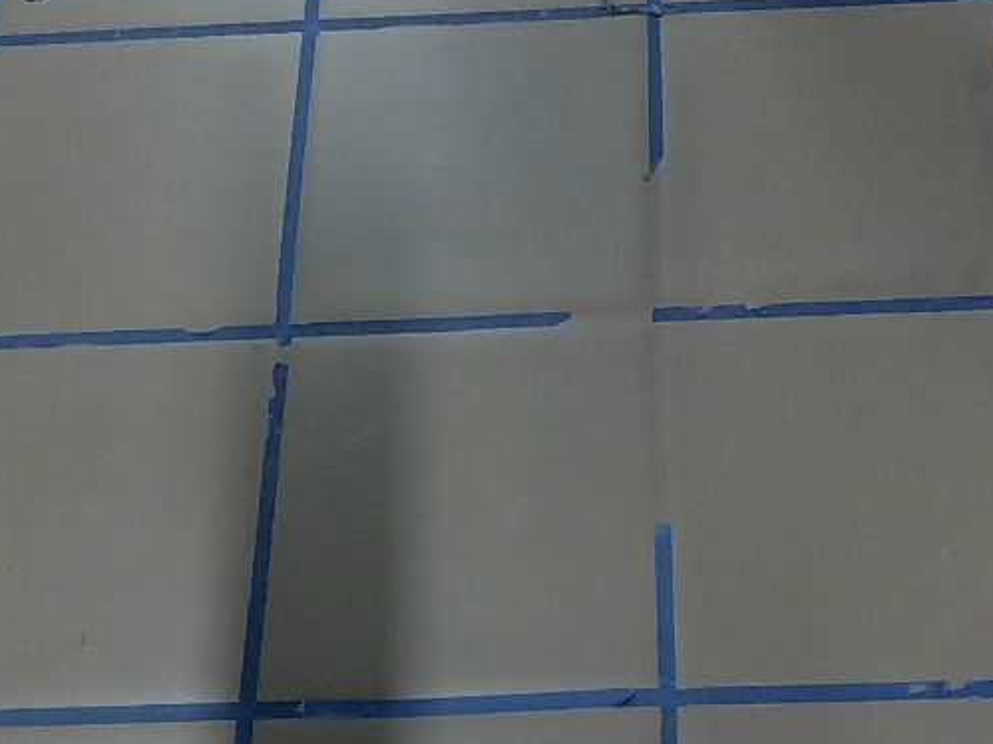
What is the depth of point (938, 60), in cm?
95.0
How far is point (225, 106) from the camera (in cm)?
97.3
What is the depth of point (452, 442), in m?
0.859
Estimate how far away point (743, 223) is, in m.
0.905
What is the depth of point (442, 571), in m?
0.823
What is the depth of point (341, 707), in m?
0.795
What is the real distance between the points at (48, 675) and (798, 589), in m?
0.437
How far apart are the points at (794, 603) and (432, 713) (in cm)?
21.6
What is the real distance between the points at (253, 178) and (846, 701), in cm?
51.6
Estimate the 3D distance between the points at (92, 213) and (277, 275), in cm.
14.3
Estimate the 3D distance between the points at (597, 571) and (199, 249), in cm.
34.8
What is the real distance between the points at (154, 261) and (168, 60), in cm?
16.1
